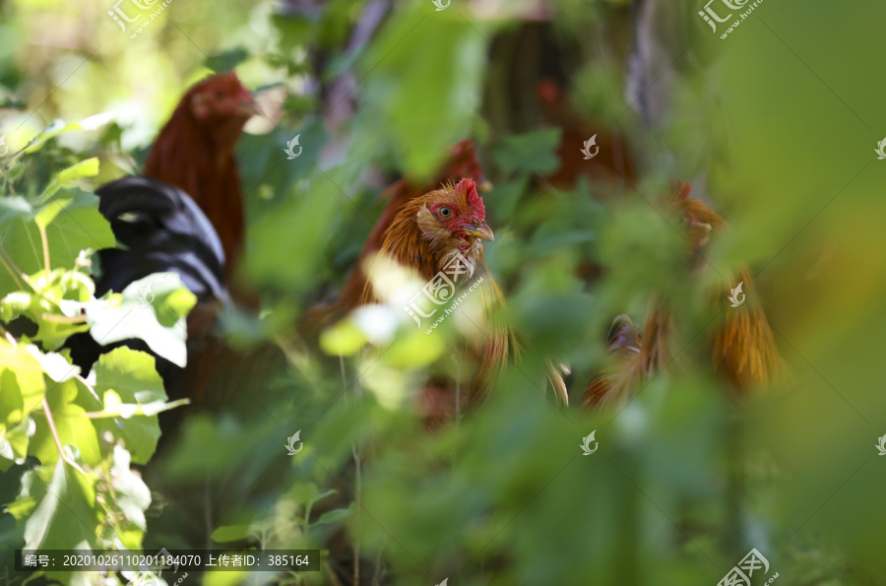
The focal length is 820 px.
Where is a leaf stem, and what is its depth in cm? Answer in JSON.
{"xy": [57, 438], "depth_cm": 41.5}
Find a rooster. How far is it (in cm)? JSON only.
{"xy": [180, 227], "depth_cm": 73.6}
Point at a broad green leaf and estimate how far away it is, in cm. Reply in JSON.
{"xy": [129, 393], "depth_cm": 42.9}
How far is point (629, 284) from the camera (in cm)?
27.4
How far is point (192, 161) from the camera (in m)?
0.898
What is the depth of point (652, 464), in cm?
20.9
